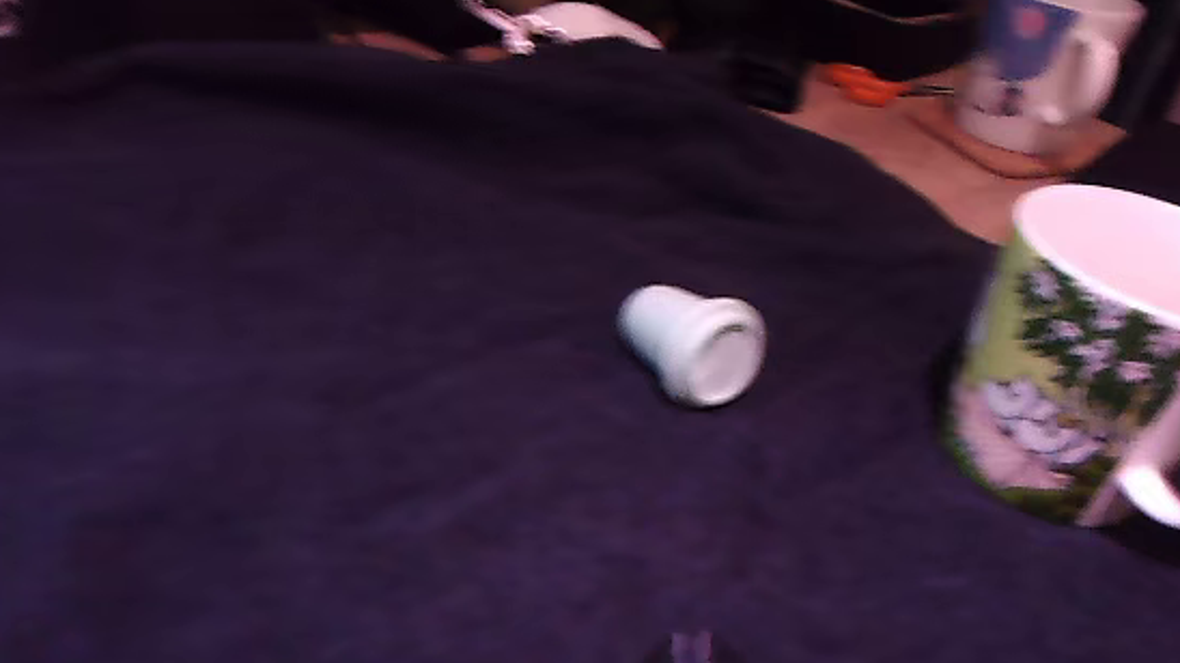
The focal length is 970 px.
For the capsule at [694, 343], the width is 47 mm.
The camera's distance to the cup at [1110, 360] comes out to 267 mm.
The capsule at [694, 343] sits 300 mm from the camera.
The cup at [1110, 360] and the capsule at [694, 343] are 117 mm apart.
